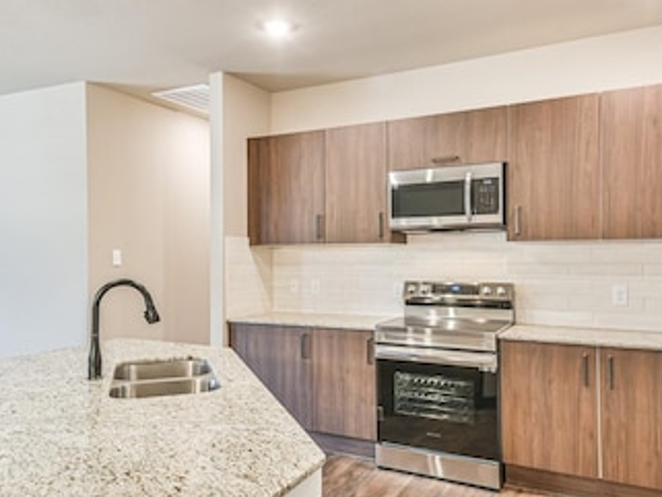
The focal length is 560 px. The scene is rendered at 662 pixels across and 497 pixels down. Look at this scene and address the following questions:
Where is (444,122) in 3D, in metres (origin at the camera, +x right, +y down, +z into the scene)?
(0.70, -0.79, 3.55)

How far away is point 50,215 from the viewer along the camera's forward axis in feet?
13.8

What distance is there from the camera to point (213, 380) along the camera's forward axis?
1.93 m

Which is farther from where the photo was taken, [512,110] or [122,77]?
[122,77]

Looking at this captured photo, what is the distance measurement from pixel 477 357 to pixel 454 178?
3.55ft

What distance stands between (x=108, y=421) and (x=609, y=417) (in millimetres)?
2488

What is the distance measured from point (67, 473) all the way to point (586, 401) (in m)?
2.62

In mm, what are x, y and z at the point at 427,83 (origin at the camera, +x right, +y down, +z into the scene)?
(656, -1131, 3899)

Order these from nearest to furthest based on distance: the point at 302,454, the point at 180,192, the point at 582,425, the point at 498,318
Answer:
the point at 302,454 < the point at 582,425 < the point at 498,318 < the point at 180,192

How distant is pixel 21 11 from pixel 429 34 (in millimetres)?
2219

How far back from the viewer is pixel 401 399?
337 cm

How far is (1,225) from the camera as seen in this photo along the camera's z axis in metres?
4.45

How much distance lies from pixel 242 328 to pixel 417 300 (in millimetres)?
1227

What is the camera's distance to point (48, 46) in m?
3.38

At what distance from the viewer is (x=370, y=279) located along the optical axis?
4.06 meters

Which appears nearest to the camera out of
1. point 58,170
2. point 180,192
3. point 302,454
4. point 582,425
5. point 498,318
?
point 302,454

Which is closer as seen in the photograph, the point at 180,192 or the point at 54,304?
the point at 54,304

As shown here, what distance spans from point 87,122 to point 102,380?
9.19 feet

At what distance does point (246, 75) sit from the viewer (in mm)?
4009

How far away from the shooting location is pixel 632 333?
124 inches

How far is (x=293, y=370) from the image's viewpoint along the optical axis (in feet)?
12.2

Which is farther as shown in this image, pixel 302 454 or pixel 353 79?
pixel 353 79

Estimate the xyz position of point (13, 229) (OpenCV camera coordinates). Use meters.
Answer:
(-2.53, -0.15, 4.38)
